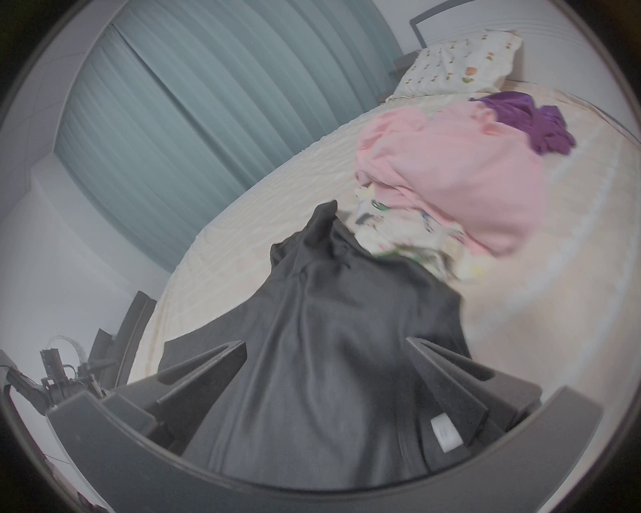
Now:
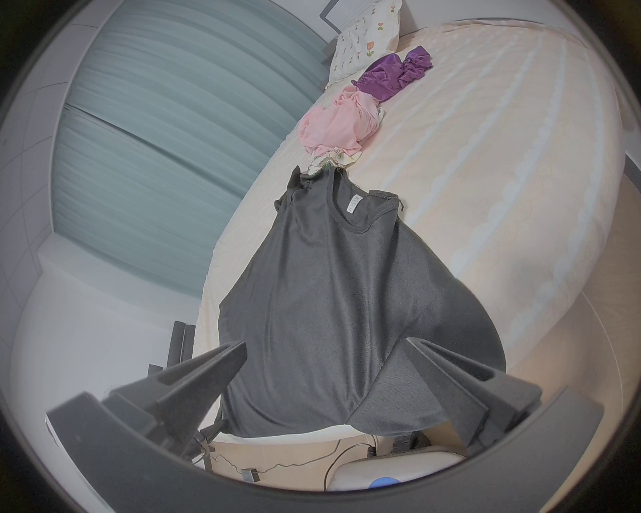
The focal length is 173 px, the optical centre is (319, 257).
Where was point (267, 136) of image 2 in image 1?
[299, 130]
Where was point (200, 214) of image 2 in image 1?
[197, 190]
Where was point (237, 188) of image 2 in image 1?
[245, 175]
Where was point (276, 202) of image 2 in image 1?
[277, 248]
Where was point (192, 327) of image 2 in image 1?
[155, 303]
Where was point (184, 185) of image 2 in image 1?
[190, 152]
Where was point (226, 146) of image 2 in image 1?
[251, 125]
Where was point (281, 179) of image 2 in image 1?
[295, 197]
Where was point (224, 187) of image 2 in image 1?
[233, 170]
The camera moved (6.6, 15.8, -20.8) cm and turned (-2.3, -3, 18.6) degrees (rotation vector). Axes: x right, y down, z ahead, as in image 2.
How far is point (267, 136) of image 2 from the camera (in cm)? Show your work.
In image 1: (299, 130)
Lens distortion: too large to triangulate
Depth by eye ≈ 128.4 cm
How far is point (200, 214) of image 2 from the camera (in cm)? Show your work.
In image 1: (197, 190)
Lens distortion: too large to triangulate
Depth by eye ≈ 154.2 cm
